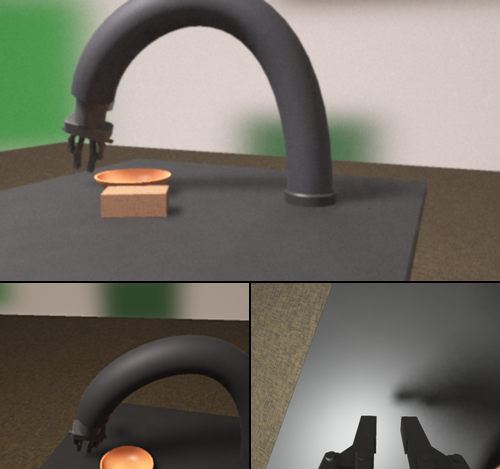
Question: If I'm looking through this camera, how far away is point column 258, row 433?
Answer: approx. 102.3 cm

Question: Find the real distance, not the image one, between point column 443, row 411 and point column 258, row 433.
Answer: approx. 120.8 cm

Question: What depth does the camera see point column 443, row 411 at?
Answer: approx. 13.9 cm

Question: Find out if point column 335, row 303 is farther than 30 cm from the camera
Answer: nope

